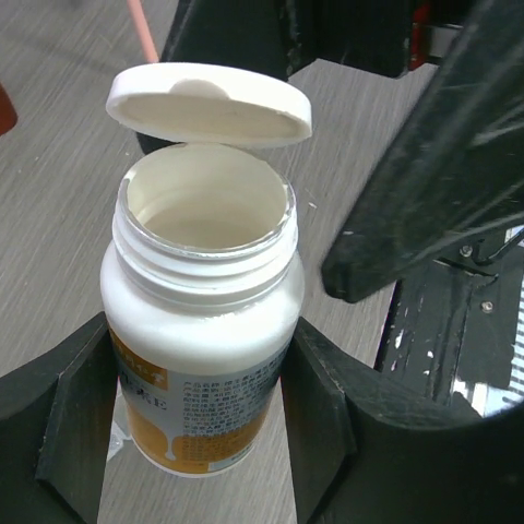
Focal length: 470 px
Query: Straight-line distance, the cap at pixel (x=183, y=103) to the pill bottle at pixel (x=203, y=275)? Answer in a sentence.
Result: Taking depth into account, the cap at pixel (x=183, y=103) and the pill bottle at pixel (x=203, y=275) are 31mm apart.
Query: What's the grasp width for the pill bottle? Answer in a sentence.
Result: The breadth of the pill bottle is about 45mm.
